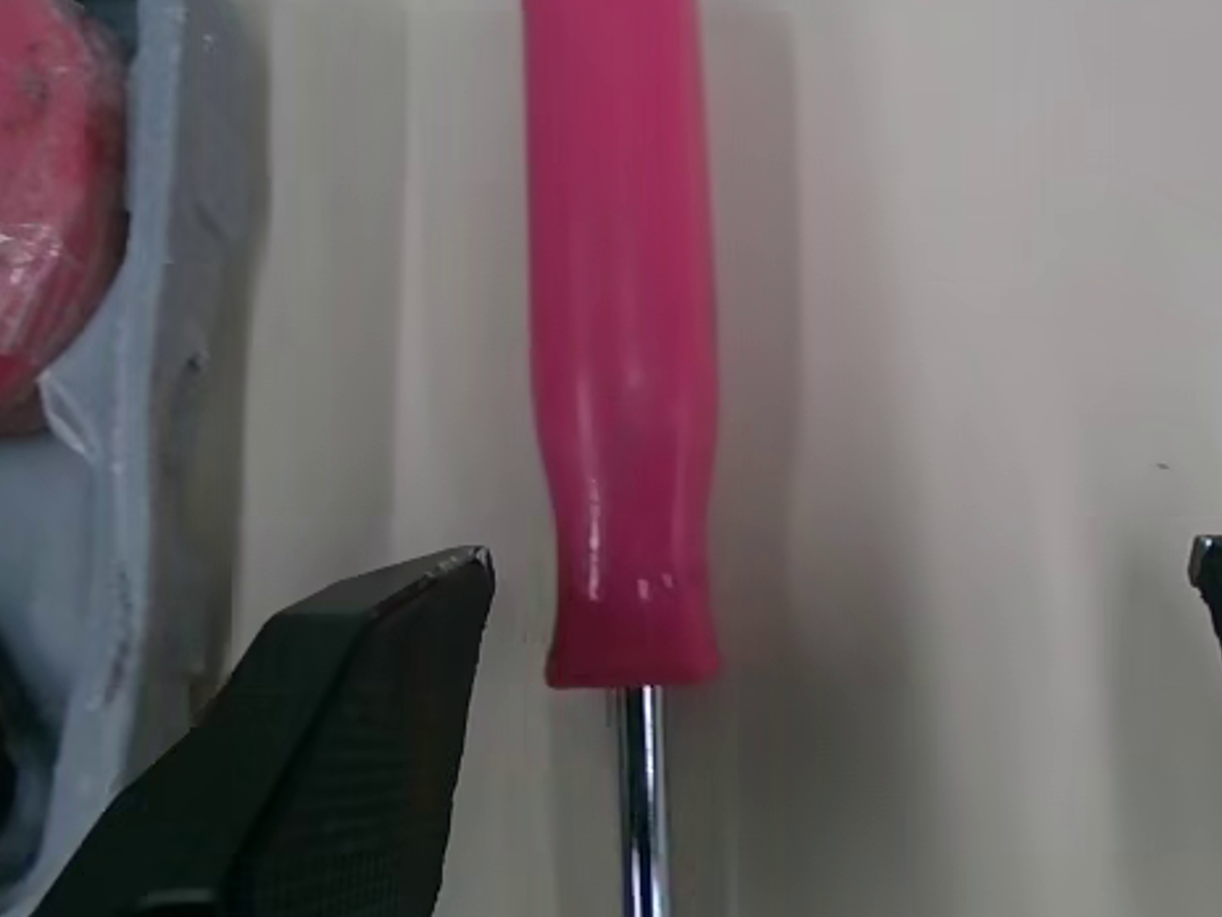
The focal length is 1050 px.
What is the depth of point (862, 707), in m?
0.116
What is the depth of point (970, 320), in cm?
12.5
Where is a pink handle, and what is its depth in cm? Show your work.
Position in the image: (617, 133)
Edge pixels: (534, 305), (713, 300)
Apparent size = sqrt((713 - 534)^2 + (305 - 300)^2) = 179 px
Physical size ≈ 1.9 cm
Distance from the camera = focal length * physical size / apparent size = 1050 * 1.9 / 179 = 11.1 cm
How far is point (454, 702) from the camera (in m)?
0.090
